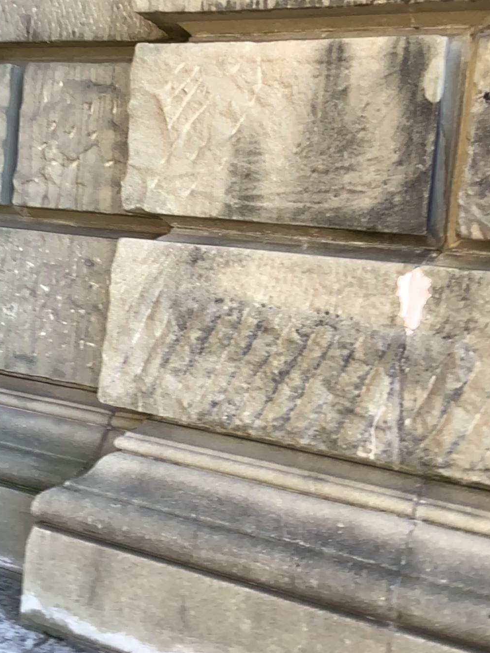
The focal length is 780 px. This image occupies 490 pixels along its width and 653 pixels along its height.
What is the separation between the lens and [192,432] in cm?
206

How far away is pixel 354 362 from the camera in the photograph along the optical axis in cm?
177

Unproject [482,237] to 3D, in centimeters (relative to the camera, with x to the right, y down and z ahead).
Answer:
(51, -19, 168)

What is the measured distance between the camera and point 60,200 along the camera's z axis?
2291mm

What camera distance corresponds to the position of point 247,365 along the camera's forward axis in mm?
1874

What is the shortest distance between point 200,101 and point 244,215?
312 mm

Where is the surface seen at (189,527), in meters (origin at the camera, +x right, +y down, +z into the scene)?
(-0.13, 0.47, 1.87)

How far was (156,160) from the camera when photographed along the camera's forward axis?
1.97 meters

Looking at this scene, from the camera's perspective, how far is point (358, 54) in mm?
1746

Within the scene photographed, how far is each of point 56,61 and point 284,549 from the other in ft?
5.31

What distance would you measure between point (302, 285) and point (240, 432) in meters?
0.40

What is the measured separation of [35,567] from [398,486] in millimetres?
925

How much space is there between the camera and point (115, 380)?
2.00m

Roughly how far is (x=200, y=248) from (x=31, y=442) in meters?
0.84

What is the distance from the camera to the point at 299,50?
1814 mm

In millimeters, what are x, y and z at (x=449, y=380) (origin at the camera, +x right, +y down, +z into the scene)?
(441, 116, 1692)

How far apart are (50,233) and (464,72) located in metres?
1.28

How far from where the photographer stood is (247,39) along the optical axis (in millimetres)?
1950
